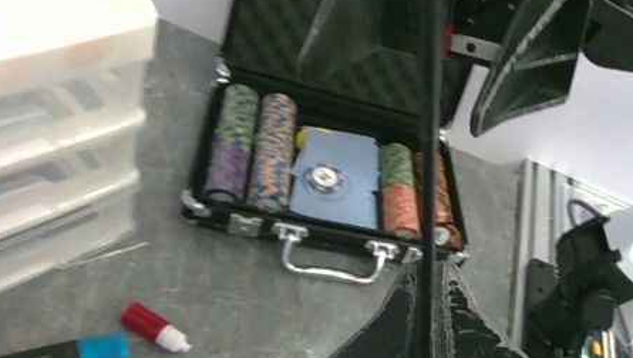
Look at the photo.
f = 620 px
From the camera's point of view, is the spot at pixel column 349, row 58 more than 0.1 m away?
yes
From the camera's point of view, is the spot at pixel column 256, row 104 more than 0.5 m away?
yes
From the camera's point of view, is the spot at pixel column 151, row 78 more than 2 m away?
no
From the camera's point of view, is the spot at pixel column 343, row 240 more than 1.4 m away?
no
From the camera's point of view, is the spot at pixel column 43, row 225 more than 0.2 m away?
yes
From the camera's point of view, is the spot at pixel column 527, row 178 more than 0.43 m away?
yes
